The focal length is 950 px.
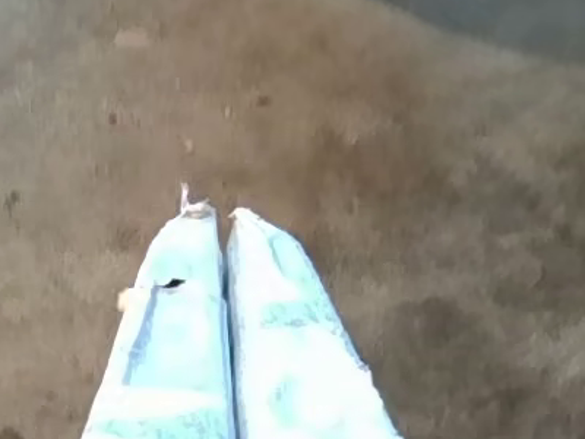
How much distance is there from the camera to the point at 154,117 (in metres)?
0.767

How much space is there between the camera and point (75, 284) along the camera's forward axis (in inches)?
27.65

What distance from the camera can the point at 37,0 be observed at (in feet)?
2.614

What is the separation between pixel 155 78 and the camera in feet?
2.566

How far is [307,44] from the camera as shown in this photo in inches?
32.04

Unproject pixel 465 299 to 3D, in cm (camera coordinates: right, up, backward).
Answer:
(12.6, -6.2, -74.2)

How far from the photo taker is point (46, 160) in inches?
29.13

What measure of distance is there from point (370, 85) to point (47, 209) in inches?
11.16

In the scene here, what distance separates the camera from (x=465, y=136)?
2.621ft

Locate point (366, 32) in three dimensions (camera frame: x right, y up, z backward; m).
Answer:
(0.056, 0.154, -0.826)

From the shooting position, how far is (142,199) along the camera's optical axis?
73.8 cm

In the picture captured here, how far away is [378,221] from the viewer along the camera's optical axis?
0.759 meters

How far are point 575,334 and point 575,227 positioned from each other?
0.087m

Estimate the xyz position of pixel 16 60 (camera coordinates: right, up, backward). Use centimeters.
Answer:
(-23.0, 13.2, -77.1)

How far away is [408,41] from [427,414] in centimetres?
31.5
